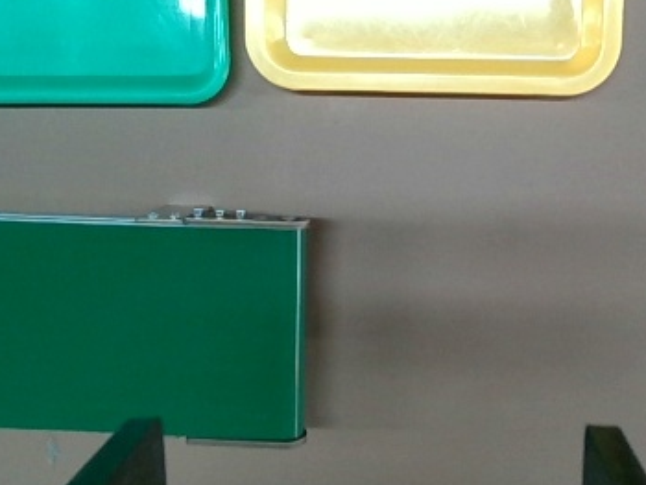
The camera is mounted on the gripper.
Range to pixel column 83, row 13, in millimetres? 547
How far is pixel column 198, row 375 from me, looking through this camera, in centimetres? 51.7
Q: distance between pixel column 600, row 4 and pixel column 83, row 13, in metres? 0.379
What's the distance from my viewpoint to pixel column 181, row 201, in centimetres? 56.4
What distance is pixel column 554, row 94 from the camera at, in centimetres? 48.2
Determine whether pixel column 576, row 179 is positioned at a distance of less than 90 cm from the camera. Yes.
